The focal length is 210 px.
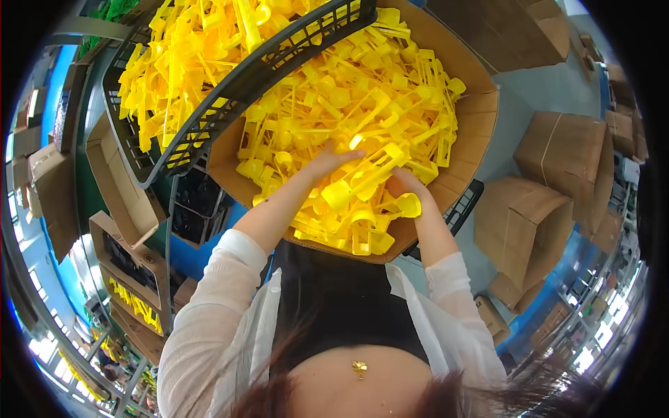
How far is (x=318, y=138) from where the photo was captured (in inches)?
21.06

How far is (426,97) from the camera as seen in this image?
458mm

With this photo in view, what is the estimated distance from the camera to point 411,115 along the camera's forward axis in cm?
50.9

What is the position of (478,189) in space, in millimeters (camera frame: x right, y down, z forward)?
(540, -85, 628)

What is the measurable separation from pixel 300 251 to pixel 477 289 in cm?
174.6

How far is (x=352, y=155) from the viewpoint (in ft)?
1.256

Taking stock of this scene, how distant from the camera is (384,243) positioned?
1.547 ft

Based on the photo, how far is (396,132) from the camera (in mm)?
436

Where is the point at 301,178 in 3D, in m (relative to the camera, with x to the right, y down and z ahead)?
(-0.044, -0.059, 0.362)

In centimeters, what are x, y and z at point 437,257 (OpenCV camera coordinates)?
(20.5, 8.3, 35.6)

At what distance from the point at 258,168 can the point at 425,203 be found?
1.306 feet

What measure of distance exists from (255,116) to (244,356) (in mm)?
521

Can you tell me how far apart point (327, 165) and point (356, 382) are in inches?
13.01

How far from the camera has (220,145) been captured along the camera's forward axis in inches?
19.39

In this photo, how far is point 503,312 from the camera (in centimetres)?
115.9

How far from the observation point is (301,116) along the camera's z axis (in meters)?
0.518

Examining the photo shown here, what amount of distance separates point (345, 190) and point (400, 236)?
0.232 metres
